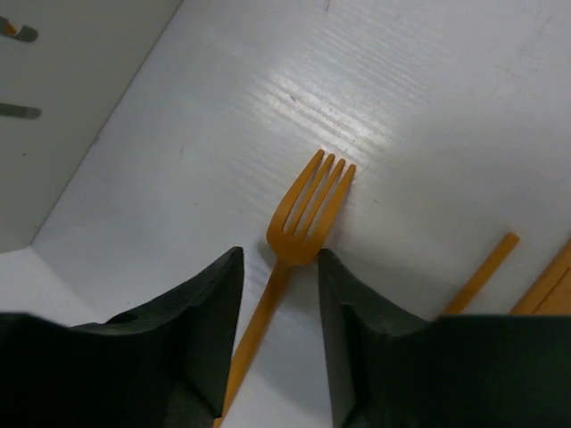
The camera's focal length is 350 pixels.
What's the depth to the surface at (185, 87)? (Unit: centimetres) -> 16.1 centimetres
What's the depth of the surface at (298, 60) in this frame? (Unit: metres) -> 0.145 metres
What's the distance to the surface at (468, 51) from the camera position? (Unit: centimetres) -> 12.7 centimetres
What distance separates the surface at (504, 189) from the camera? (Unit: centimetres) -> 12.9 centimetres
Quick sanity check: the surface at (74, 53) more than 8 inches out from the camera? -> Nope
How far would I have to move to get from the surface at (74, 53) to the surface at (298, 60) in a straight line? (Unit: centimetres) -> 8.7 centimetres
